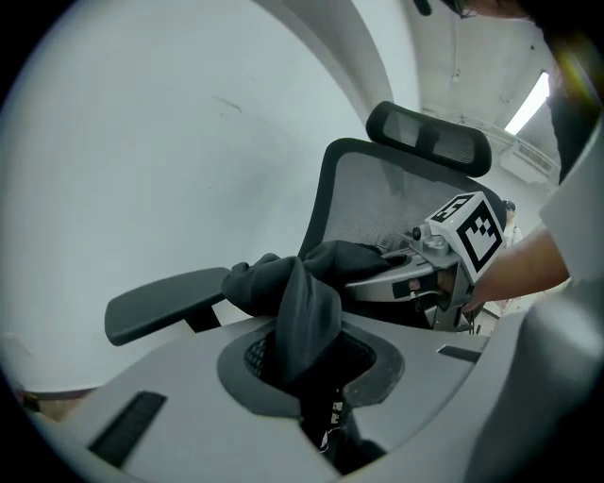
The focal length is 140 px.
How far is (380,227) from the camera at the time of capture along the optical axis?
0.308m

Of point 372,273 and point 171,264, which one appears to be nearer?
point 372,273

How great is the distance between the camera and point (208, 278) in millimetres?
244

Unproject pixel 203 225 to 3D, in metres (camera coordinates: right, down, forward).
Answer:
(-0.237, -0.036, 0.299)

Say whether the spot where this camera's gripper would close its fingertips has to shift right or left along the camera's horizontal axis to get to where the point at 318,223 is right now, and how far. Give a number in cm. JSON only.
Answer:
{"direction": "right", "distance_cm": 3.2}

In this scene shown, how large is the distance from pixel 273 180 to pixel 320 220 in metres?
0.187

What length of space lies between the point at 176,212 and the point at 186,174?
0.082 m

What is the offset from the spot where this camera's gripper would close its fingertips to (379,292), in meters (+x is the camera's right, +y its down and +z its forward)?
(0.077, 0.004, 0.031)

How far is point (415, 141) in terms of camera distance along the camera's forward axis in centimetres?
27.4

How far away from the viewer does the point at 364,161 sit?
327 millimetres

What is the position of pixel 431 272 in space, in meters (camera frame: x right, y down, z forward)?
(0.137, 0.033, 0.119)

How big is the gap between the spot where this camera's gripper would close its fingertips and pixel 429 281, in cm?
13.2

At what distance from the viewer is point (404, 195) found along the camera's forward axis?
0.943 ft

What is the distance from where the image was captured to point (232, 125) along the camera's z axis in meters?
0.247

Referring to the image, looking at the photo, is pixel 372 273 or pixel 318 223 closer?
pixel 372 273

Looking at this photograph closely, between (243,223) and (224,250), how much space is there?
0.094 metres

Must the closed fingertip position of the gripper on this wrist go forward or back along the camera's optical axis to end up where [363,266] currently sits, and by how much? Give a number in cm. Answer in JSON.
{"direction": "forward", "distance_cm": 4.2}

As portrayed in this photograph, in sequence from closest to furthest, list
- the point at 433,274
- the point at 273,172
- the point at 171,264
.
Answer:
the point at 433,274
the point at 171,264
the point at 273,172

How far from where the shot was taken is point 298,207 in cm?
53.1

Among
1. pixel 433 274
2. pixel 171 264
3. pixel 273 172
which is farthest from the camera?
pixel 273 172

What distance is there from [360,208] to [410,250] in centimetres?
18.3

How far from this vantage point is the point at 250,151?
309 millimetres

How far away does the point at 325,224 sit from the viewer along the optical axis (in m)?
0.362

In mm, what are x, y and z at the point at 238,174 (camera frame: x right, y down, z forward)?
(-157, -164, 313)

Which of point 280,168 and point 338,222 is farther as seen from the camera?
point 280,168

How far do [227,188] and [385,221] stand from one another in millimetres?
383

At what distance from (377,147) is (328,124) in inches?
10.47
